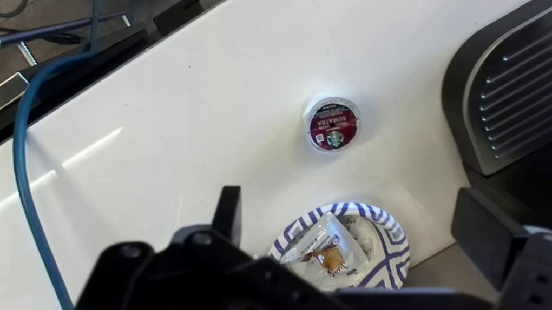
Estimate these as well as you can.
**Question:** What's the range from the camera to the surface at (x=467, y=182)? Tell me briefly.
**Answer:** The camera is 16.9 inches from the surface at (x=467, y=182).

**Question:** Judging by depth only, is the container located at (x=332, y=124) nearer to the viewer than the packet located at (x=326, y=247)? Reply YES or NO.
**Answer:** YES.

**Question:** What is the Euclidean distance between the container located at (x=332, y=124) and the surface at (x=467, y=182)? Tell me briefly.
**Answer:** 7.7 inches or so.

